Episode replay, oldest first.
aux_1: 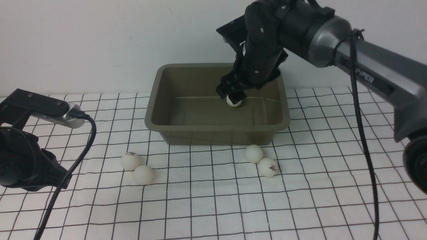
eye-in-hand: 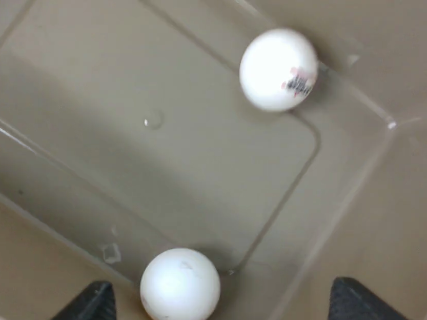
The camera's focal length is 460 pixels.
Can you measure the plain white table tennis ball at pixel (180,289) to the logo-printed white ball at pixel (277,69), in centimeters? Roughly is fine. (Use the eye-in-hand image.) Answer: Approximately 12 centimeters
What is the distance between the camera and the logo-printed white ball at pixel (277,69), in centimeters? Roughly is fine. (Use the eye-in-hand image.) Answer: Approximately 23 centimeters
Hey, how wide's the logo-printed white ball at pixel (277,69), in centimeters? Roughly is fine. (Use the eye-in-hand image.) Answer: Approximately 4 centimeters
